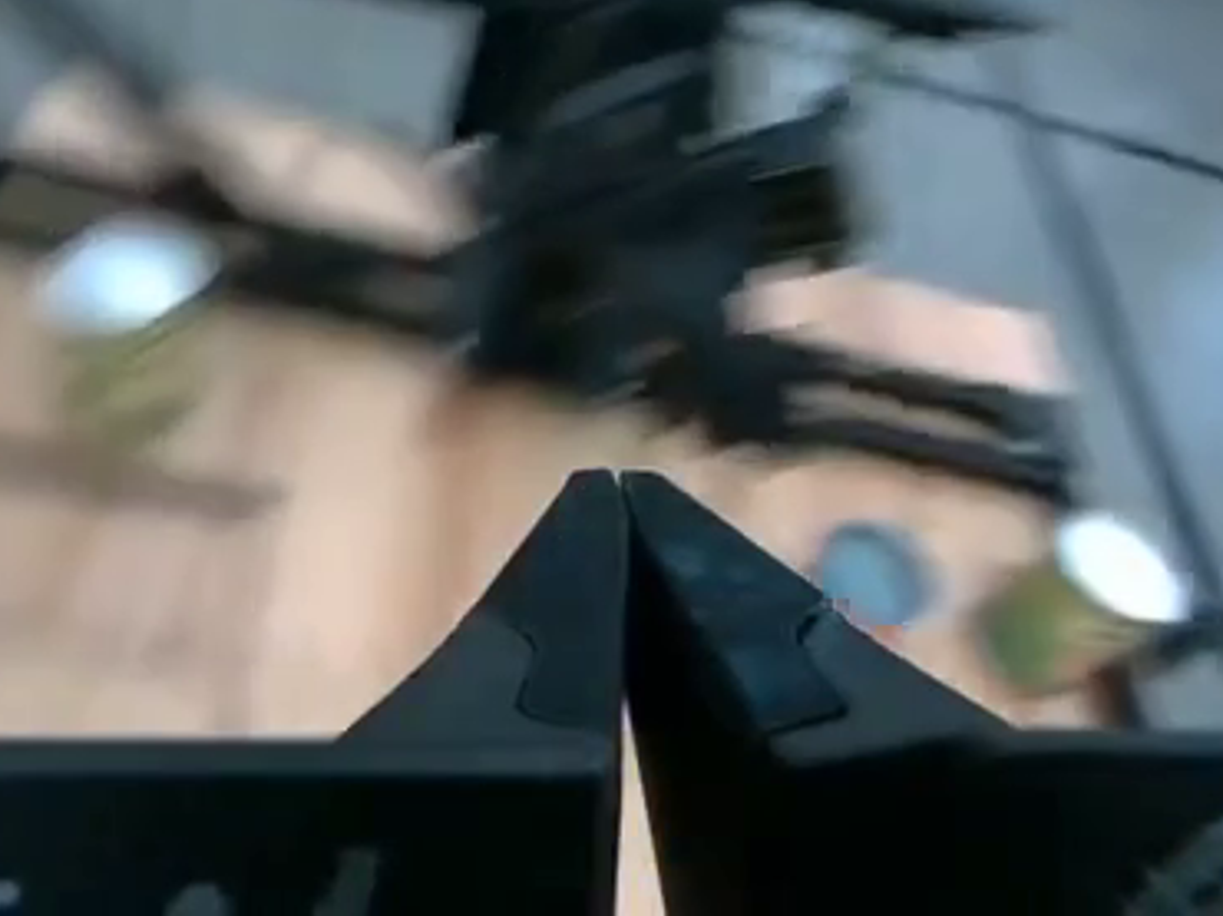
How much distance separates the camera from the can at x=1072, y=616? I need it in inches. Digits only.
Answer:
23
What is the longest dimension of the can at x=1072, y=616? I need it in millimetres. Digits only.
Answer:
113
